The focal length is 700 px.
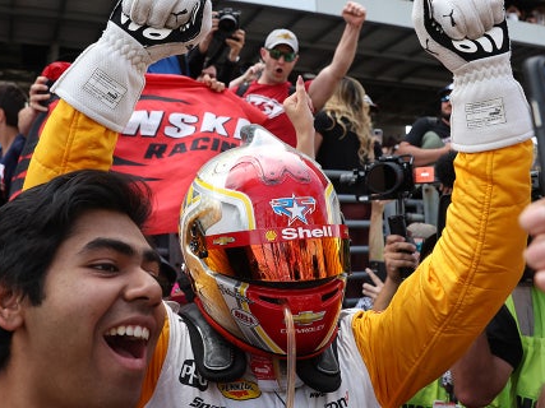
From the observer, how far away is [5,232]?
1.82 metres

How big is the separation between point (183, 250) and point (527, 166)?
1.03 meters

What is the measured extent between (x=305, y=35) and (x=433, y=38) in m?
15.1

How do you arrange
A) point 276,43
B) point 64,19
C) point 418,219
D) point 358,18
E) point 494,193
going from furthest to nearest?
1. point 64,19
2. point 418,219
3. point 276,43
4. point 358,18
5. point 494,193

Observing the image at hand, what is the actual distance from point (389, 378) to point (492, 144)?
0.74 metres

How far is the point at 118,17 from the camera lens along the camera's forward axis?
2.14 metres

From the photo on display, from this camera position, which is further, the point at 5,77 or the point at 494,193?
the point at 5,77

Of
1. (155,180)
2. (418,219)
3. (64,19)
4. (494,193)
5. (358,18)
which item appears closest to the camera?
(494,193)

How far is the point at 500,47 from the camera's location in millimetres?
1977

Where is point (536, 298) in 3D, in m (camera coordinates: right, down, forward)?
(1.01, 0.37, 2.69)

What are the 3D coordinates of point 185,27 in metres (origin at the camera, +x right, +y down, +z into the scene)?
(-0.27, -0.54, 2.15)

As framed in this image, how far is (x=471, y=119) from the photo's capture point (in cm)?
199

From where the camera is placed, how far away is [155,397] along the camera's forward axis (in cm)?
193

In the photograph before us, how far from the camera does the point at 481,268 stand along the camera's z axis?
1.92 m

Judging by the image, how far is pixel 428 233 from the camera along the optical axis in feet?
13.7

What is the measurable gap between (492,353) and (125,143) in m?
1.78

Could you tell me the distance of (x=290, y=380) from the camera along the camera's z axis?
6.05ft

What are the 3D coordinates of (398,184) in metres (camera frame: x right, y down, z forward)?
(0.50, -0.08, 2.76)

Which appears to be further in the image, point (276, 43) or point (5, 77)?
point (5, 77)

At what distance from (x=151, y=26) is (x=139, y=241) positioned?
683 millimetres

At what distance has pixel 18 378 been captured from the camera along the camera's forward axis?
5.76 ft

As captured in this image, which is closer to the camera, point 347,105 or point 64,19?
point 347,105

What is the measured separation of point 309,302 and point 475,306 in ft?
1.55
